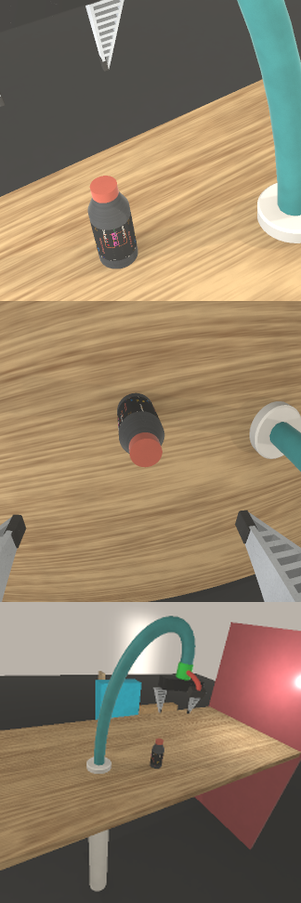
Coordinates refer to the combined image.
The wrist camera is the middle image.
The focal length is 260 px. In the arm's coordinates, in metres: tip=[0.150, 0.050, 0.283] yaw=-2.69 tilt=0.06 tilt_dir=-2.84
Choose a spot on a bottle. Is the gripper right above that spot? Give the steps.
Bottle: at (139, 430)
Going straight down, the gripper lands at: (117, 388)
Error right in the image ≈ 0.018 m
Error up in the image ≈ -0.015 m
Image right, in the arm's axes = (cos(yaw), sin(yaw)) = (cos(-2.69), sin(-2.69)) = (-0.900, -0.436)
Image up, in the arm's axes = (-sin(yaw), cos(yaw)) = (0.436, -0.900)
Move = error right * image right + error up * image up = 0.018 * (-0.900, -0.436) + (-0.015) * (0.436, -0.900) = (-0.023, 0.006) m
Target = tip + move = (0.150, 0.050) + (-0.023, 0.006) = (0.127, 0.056) m
Distance to move = sqrt((-0.023)^2 + 0.006^2) = 0.024 m
Lined up (within 0.02 m)? 0.024 >= 0.02, so no
